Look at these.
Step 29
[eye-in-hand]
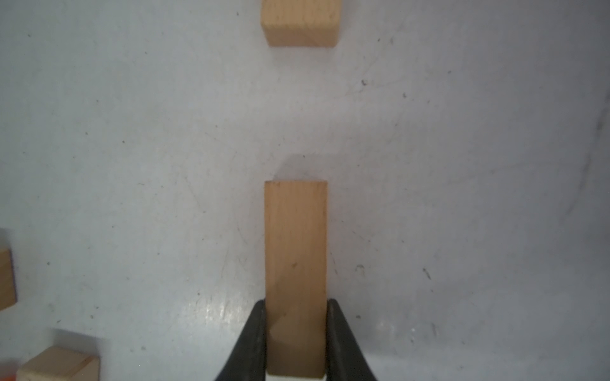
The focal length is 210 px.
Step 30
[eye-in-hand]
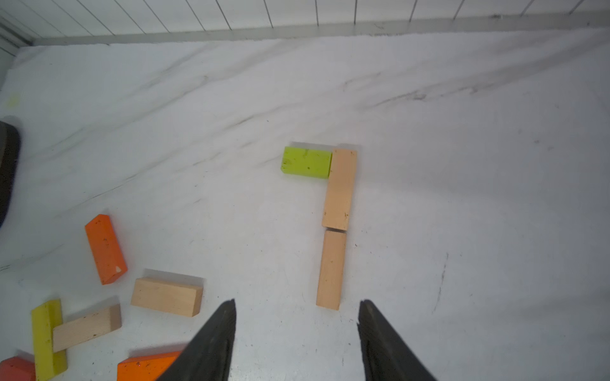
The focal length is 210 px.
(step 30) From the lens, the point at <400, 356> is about 6.4 centimeters away.
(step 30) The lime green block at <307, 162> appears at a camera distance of 25.7 centimeters.
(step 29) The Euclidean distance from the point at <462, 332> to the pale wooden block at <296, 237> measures 8.3 centimeters.
